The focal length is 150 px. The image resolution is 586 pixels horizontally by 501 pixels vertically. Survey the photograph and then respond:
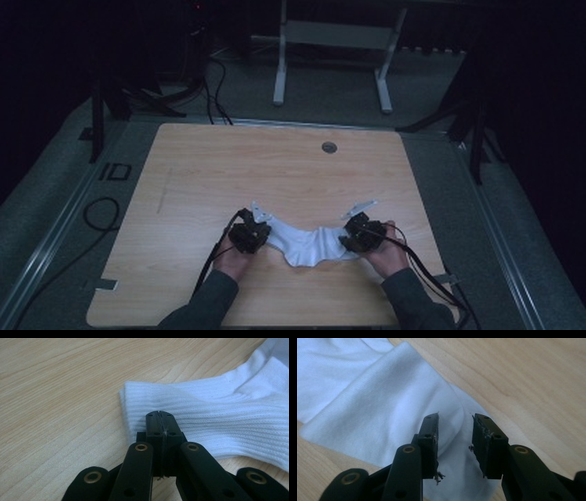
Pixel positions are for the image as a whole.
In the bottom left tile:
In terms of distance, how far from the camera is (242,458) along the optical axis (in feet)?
0.314

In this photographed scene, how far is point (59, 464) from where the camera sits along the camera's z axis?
0.108 meters

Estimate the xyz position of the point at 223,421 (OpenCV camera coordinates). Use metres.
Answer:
(0.053, 0.001, 0.097)

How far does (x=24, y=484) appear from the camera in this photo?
0.340 ft

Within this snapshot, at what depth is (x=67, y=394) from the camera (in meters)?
0.133

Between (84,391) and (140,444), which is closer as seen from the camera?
(140,444)

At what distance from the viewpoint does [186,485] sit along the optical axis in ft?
0.220

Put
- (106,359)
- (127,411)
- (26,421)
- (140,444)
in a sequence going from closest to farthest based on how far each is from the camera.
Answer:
(140,444), (127,411), (26,421), (106,359)

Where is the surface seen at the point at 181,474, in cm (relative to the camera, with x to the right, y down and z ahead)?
(1.9, 2.7, 7.2)

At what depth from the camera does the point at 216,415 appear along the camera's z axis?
3.84 inches

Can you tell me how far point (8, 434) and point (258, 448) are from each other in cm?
18.5

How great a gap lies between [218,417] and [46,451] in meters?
0.128

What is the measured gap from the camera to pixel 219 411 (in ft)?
0.321

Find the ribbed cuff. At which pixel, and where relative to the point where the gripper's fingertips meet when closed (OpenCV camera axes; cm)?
(221, 416), offset (4.0, -0.9, -1.5)

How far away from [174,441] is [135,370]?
92mm

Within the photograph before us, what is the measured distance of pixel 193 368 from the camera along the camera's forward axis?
142 mm

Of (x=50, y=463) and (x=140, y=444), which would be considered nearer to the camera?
(x=140, y=444)

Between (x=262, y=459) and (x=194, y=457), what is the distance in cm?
5.9
